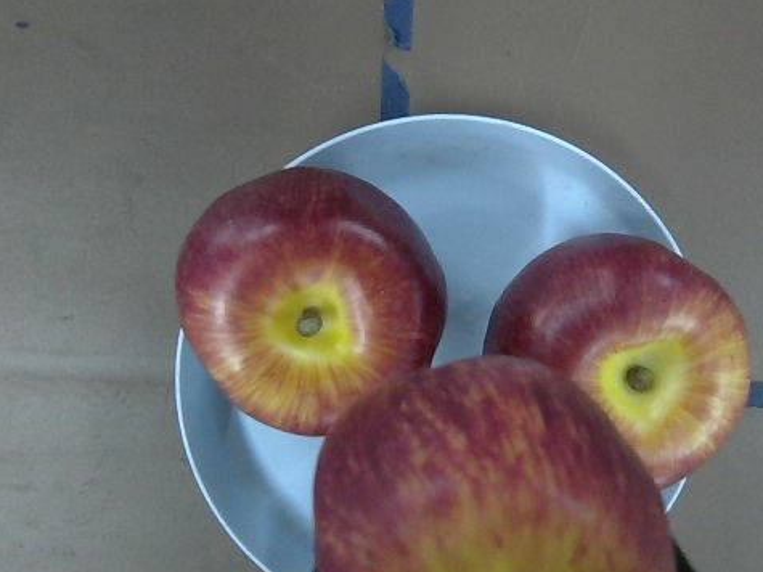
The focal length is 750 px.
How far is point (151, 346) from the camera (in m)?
0.271
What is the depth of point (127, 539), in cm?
28.2
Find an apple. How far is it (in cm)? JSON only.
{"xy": [490, 522], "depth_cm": 11.0}
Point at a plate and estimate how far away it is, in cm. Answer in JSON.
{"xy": [497, 190], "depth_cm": 26.1}
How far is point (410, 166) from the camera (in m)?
0.252
